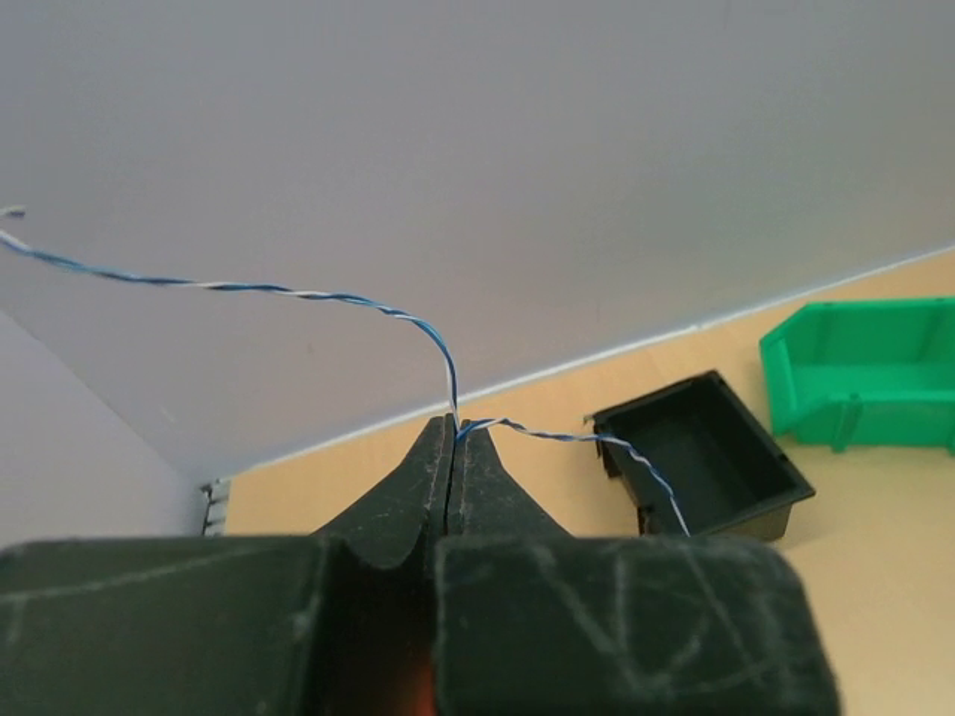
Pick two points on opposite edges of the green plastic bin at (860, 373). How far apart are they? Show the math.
Physical span ≈ 12.9 cm
Edge pixels: (857, 303), (857, 443)
Span in pixels = 443 - 303 = 140 px
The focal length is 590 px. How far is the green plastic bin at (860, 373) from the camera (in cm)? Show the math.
Distance from the camera = focal length · physical span / span in pixels = 590 · 12.9 / 140 = 54.4 cm
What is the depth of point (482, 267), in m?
0.565
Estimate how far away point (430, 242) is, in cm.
53.3
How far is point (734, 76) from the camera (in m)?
0.480
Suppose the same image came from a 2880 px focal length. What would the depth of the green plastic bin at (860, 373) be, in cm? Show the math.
Distance from the camera = focal length · physical span / span in pixels = 2880 · 12.9 / 140 = 265.4 cm
